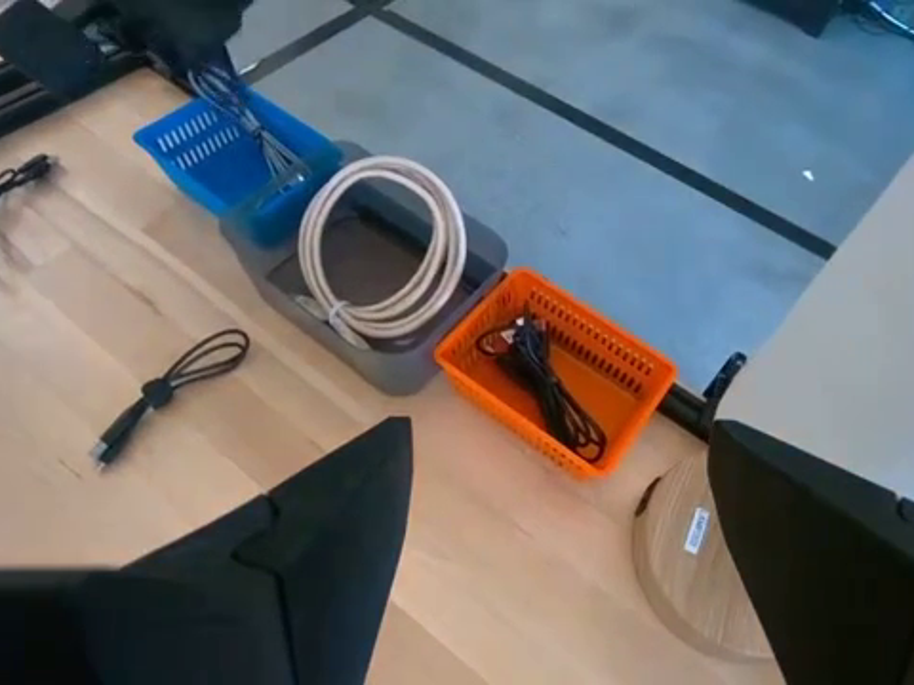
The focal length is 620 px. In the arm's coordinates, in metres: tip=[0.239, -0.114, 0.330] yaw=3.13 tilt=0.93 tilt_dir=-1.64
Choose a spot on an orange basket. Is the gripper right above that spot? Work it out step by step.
Orange basket: at (560, 371)
Spot straight below the gripper: (487, 654)
Error right in the picture: about 0.057 m
Error up in the picture: about 0.211 m
Picture right, in the arm's axes = (cos(yaw), sin(yaw)) = (cos(3.13), sin(3.13)) = (-1.000, 0.012)
Picture up, in the arm's axes = (-sin(yaw), cos(yaw)) = (-0.012, -1.000)
Move = error right * picture right + error up * picture up = 0.057 * (-1.000, 0.012) + 0.211 * (-0.012, -1.000) = (-0.060, -0.210) m
Target = tip + move = (0.239, -0.114) + (-0.060, -0.210) = (0.179, -0.324) m
Distance to move = sqrt((-0.060)^2 + (-0.210)^2) = 0.218 m
Lined up (within 0.02 m)? 0.218 >= 0.02, so no
